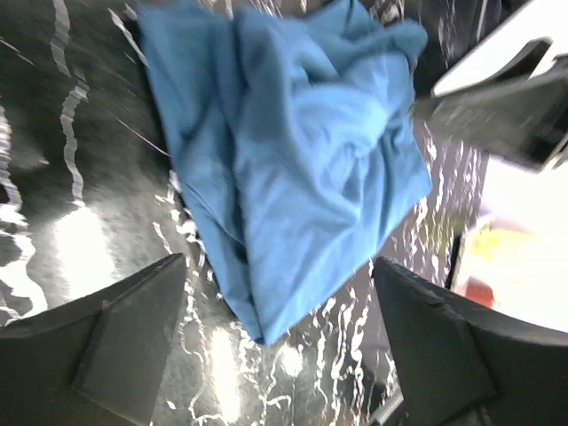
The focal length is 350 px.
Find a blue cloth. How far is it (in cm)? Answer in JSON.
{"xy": [261, 146], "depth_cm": 20.8}
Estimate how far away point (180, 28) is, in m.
0.181
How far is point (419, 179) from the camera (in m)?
0.316
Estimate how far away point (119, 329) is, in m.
0.091
